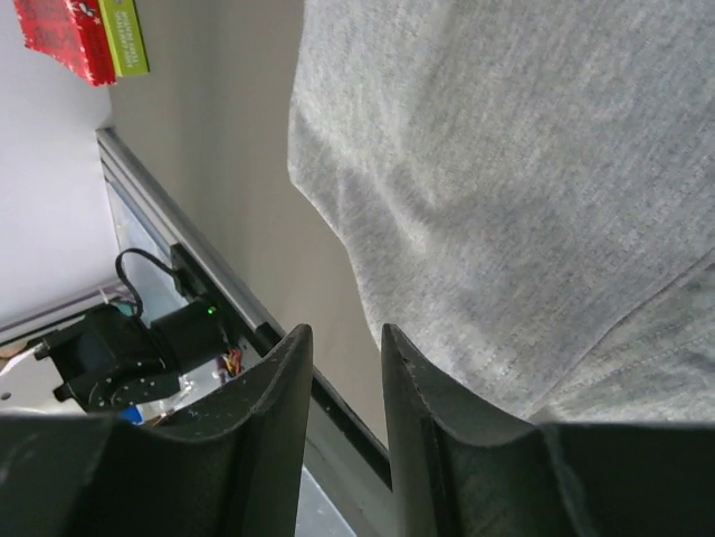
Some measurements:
> How far does the camera sit from pixel 479,130 in centimeters? Return JSON.
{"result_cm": 14.4}
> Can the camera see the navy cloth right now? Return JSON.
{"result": false}
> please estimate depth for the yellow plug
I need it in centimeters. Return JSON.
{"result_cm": null}
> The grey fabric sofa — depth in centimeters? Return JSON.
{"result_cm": null}
> Where along the depth axis is the red packet, counting from the camera in centimeters? Return JSON.
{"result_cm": 32.6}
